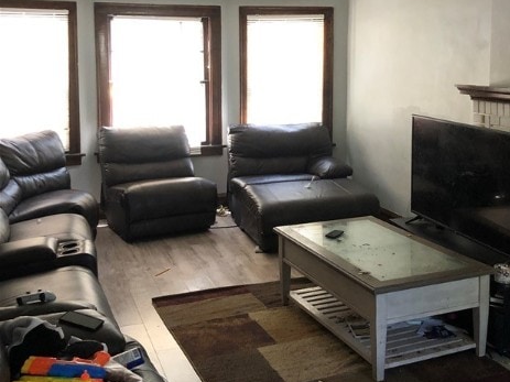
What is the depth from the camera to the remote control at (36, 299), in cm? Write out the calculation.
Edges: (16, 301), (55, 295)
True size across the view ≈ 16.9 cm
Apparent size = √((55 - 16)² + (301 - 295)²) = 39 px
Focal length ≈ 690 px
Distance from the camera = focal length × true size / apparent size = 690 × 16.9 / 39 = 299.0 cm
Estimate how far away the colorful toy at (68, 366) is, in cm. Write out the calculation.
Edges: (22, 366), (106, 370)
True size across the view ≈ 25.3 cm
Apparent size = √((106 - 22)² + (370 - 366)²) = 84 px
Distance from the camera = focal length × true size / apparent size = 690 × 25.3 / 84 = 207.8 cm
